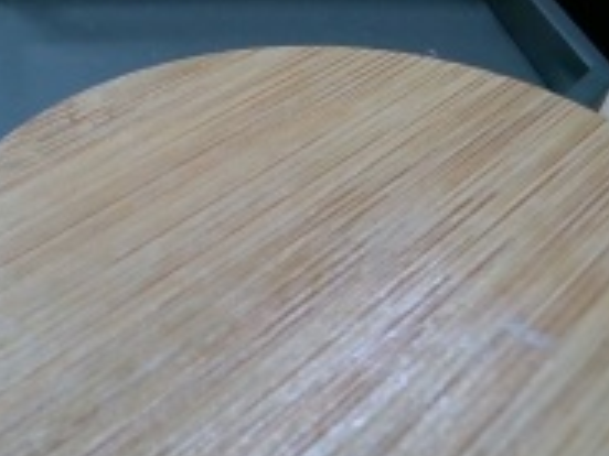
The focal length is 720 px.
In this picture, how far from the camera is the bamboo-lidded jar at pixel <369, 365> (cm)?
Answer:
approx. 6.2 cm
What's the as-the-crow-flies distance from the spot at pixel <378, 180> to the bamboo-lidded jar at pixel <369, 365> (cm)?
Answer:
approx. 2.5 cm
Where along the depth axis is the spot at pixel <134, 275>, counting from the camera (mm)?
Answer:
approx. 67 mm
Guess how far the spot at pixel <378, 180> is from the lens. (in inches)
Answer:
approx. 3.1 in
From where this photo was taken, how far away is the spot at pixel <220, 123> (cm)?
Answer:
approx. 8.6 cm
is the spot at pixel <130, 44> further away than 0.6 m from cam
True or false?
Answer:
false
